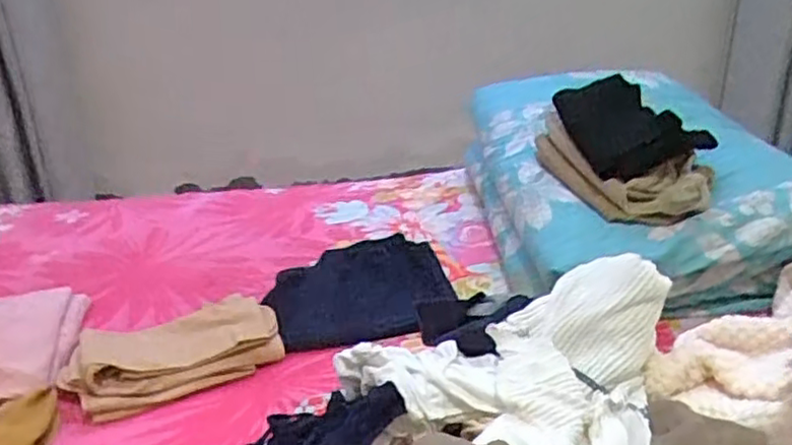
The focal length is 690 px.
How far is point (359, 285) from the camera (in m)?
1.039
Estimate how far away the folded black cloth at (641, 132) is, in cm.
106.3
